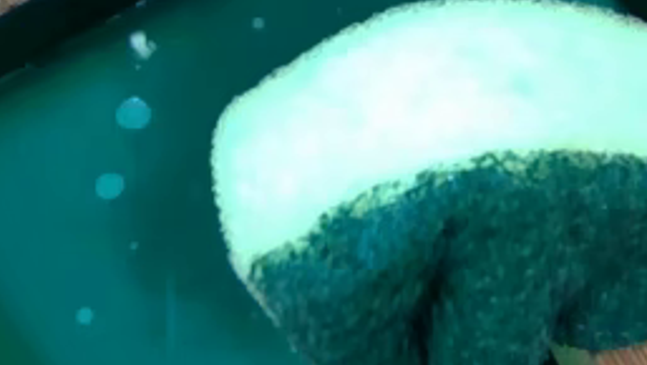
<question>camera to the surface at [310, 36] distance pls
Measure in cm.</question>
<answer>29 centimeters</answer>
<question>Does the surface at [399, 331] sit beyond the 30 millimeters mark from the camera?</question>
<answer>Yes</answer>
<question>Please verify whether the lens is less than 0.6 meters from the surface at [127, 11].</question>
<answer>Yes</answer>
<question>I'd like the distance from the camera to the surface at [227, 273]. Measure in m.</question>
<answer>0.29 meters</answer>
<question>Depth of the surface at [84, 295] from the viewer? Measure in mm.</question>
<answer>285 millimeters</answer>
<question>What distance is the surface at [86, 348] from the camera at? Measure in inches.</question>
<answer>11 inches</answer>
